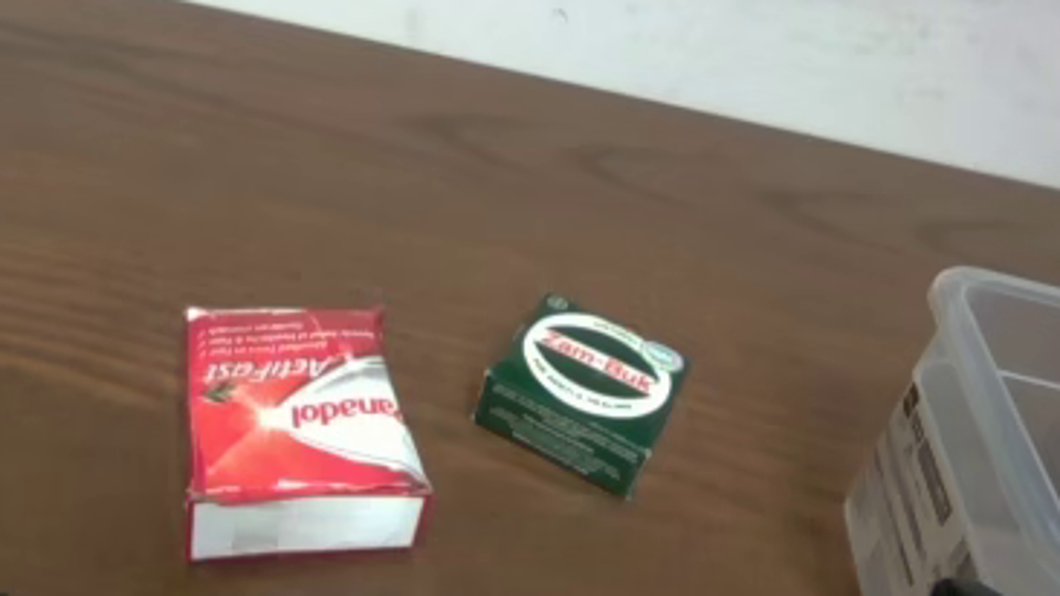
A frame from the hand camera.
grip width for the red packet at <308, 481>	63 millimetres
